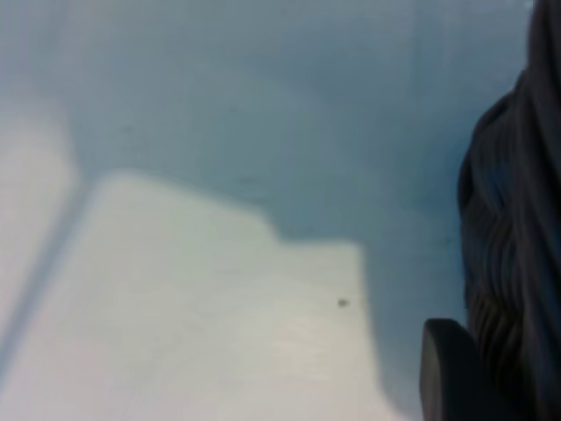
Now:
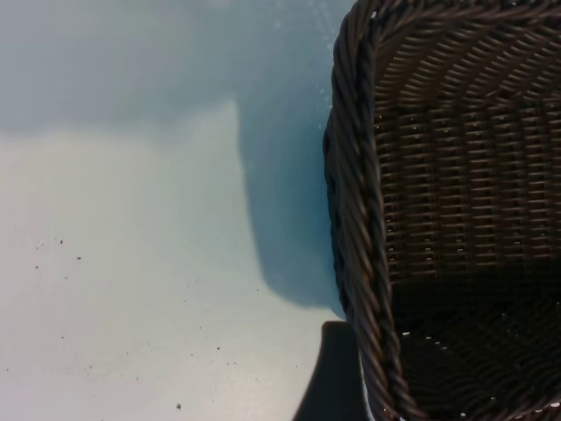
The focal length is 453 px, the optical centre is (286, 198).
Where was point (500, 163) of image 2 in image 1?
out of view
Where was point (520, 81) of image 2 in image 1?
out of view
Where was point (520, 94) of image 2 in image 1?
out of view
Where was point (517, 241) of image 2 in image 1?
out of view
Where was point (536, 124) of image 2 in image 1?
out of view
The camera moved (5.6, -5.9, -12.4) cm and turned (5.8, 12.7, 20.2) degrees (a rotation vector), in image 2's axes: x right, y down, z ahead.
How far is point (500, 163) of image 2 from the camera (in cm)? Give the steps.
In image 1: out of view, so can't triangulate
Depth: about 28.4 cm
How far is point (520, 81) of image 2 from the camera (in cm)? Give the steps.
In image 1: out of view, so can't triangulate
Depth: about 26.3 cm
